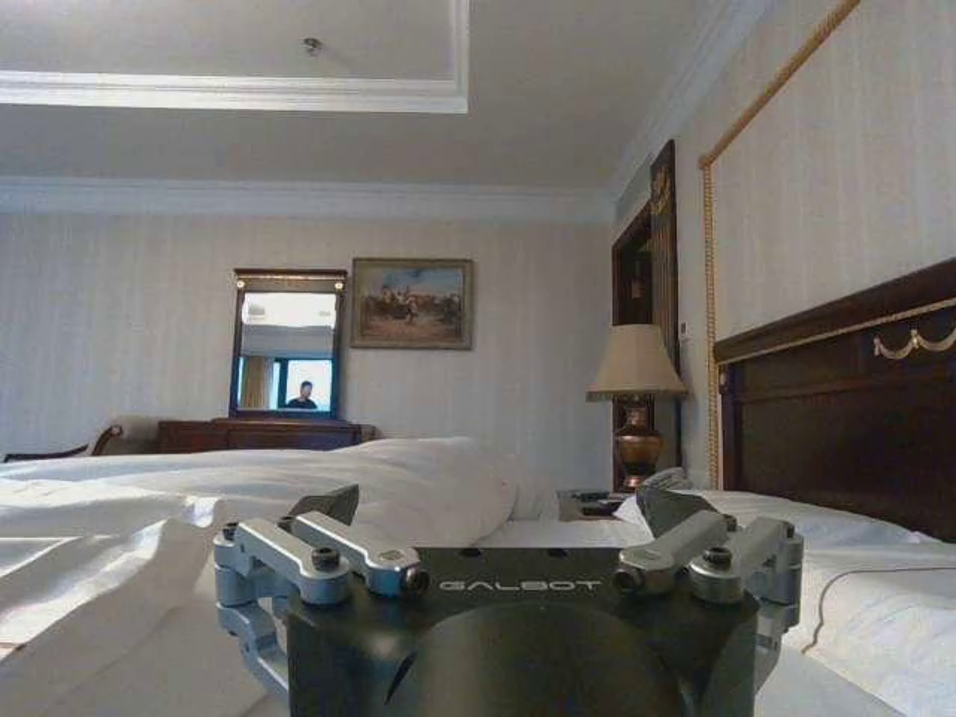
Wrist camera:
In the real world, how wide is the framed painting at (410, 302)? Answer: roughly 77.2 cm
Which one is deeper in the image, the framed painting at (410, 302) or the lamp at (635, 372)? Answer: the framed painting
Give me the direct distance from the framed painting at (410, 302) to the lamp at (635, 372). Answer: roughly 186.7 cm
